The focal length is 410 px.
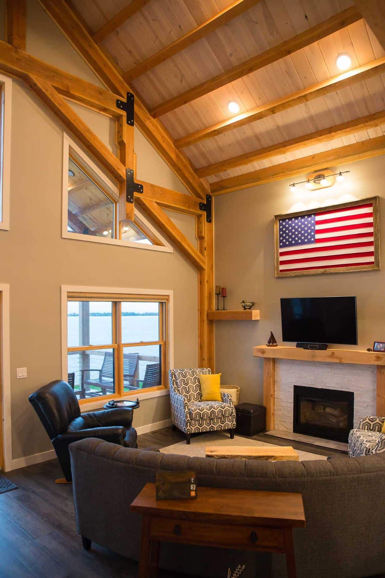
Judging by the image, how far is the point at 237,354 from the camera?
6668 millimetres

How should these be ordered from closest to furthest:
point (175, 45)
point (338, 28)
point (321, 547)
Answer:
point (321, 547), point (338, 28), point (175, 45)

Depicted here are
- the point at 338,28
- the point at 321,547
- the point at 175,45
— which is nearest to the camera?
the point at 321,547

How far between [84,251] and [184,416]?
2482mm

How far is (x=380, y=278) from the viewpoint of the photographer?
524cm

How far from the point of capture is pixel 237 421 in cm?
579

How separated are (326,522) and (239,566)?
0.56 m

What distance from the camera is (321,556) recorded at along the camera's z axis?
7.70 feet

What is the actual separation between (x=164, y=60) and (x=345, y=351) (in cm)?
440

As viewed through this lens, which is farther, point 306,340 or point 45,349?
point 306,340

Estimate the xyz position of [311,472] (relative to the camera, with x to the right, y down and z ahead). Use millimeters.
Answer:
(679, 1050, 2348)

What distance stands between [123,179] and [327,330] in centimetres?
344

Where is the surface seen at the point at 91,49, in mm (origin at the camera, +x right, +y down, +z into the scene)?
(-1329, -3155, 5410)

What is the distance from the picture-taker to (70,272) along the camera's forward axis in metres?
5.04

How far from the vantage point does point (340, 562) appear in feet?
7.79

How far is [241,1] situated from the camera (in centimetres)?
434

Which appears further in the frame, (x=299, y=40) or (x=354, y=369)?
(x=354, y=369)

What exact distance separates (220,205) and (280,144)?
4.97 feet

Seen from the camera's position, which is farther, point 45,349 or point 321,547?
point 45,349

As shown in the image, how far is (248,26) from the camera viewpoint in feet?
15.4

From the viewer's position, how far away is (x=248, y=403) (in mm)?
6211

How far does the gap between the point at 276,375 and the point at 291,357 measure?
1.66 ft

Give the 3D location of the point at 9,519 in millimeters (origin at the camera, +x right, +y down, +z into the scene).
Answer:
(-1470, 1855, 3305)
